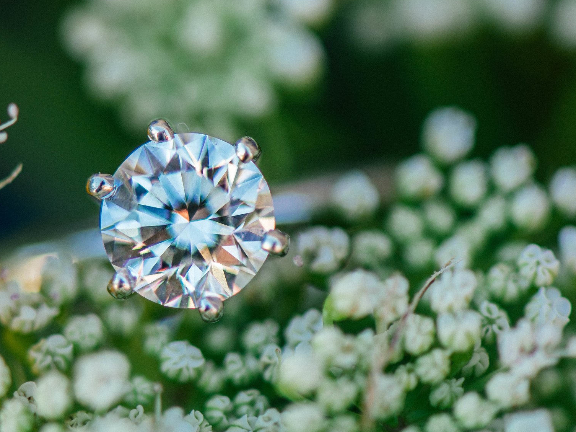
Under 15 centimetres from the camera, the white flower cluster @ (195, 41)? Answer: Yes.
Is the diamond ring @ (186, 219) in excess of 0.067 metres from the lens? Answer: No.
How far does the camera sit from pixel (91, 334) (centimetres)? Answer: 5 centimetres.
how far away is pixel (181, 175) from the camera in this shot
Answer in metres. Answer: 0.05 metres.
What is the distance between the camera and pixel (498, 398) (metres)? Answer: 0.05 metres.
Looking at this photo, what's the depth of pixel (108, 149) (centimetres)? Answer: 8 centimetres.
